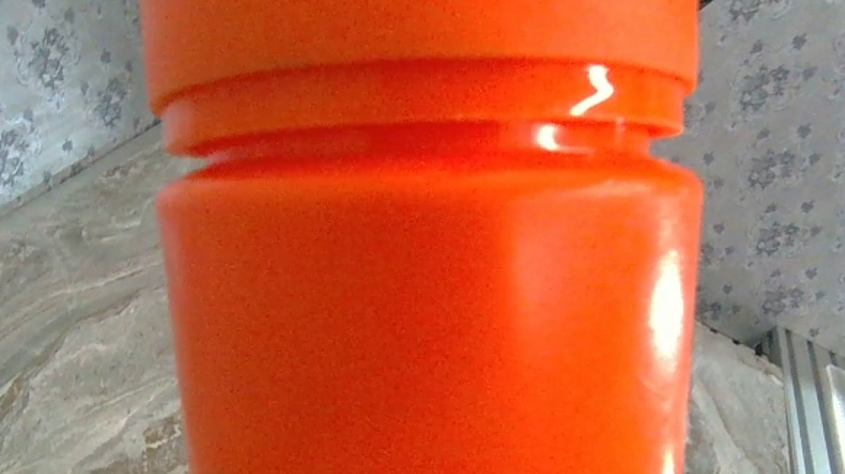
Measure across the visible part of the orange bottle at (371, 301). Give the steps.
Physical size: about 5.0 cm
Endpoints: (171, 301), (692, 301)
Size in the image = 692 - 171 = 521 px
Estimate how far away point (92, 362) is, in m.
0.405
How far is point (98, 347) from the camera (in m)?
0.413
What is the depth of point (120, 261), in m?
0.468
